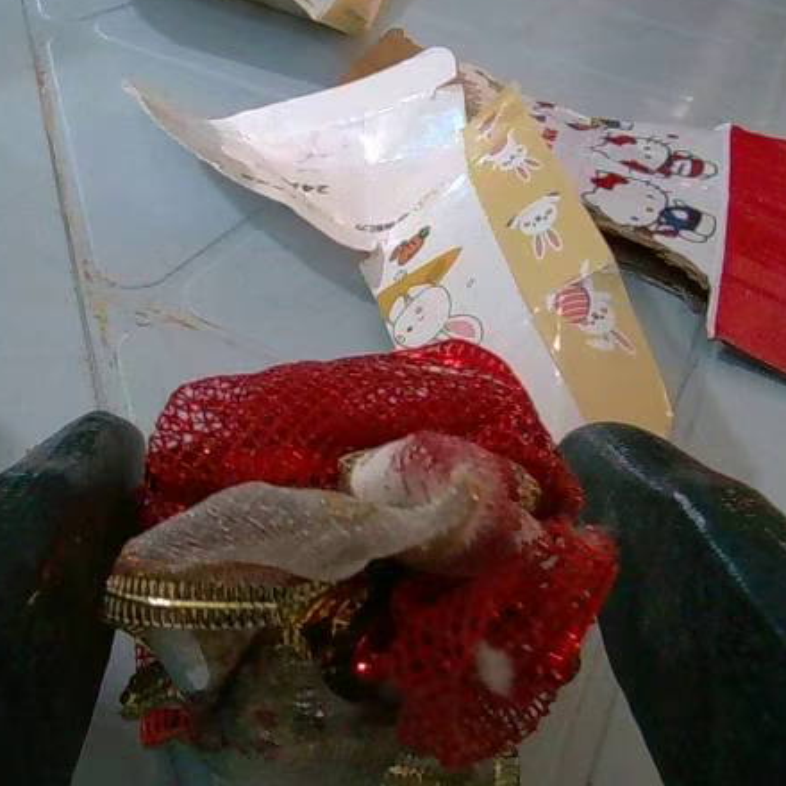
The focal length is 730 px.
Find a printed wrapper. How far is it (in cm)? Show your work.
Pixel: (481, 242)
Opposite edges: (371, 292), (532, 119)
Apparent size = √((532 - 371)² + (292 - 119)²) = 236 px
Physical size ≈ 5.0 cm
Depth = focal length · physical size / apparent size = 730 · 5.0 / 236 = 15.5 cm
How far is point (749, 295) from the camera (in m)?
0.17
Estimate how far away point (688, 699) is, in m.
0.07
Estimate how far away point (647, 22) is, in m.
0.35
